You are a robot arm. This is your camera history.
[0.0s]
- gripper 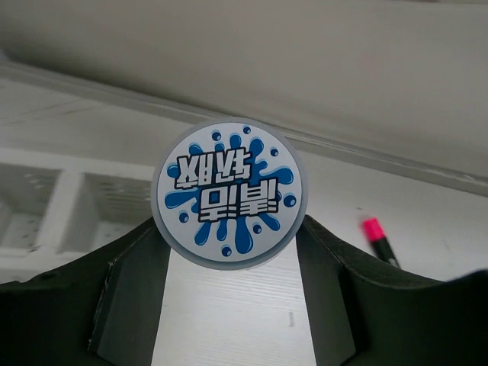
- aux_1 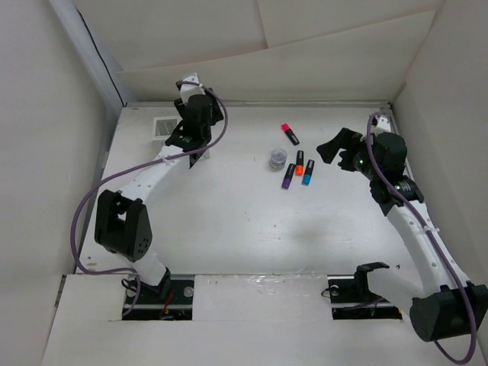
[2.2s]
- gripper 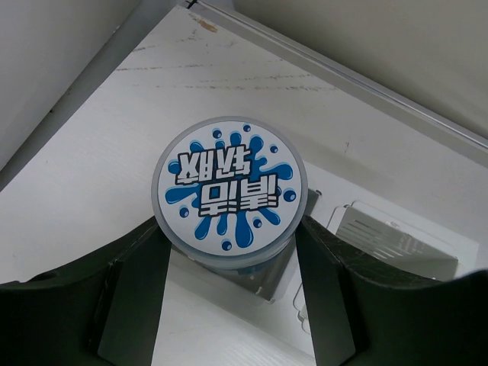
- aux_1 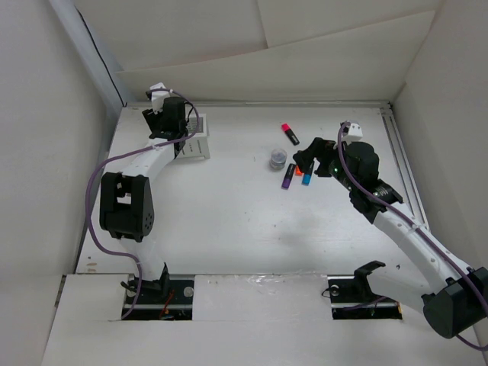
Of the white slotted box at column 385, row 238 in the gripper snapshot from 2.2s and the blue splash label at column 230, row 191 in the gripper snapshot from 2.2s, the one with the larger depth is the white slotted box.
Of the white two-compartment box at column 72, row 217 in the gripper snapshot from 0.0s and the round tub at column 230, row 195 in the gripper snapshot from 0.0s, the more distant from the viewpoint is the white two-compartment box.
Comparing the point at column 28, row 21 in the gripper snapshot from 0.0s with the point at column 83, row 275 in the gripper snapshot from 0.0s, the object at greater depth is the point at column 28, row 21 in the gripper snapshot from 0.0s.
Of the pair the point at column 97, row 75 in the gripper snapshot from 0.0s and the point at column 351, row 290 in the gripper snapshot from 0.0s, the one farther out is the point at column 97, row 75 in the gripper snapshot from 0.0s.
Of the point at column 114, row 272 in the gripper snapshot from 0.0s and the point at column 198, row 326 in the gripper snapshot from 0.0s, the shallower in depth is the point at column 114, row 272 in the gripper snapshot from 0.0s.
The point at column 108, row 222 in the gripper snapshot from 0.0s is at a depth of 0.362 metres.
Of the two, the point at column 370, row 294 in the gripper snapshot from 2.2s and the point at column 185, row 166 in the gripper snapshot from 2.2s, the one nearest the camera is the point at column 370, row 294 in the gripper snapshot from 2.2s.
